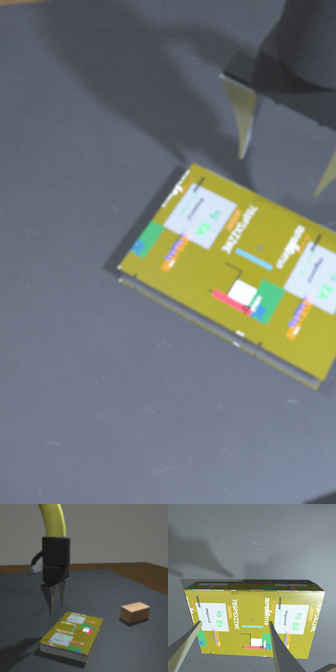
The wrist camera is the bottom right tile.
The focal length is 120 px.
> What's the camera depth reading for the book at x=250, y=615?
Close to 176 millimeters.
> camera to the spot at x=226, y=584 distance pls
181 millimeters.
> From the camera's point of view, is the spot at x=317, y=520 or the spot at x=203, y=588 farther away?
The more distant is the spot at x=203, y=588.
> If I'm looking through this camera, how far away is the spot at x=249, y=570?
Depth: 173 millimeters.
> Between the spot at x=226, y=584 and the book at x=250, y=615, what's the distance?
Roughly 60 millimeters.
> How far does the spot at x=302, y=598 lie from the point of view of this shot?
158 millimeters from the camera.
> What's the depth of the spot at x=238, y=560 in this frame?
Maybe 168 millimeters.
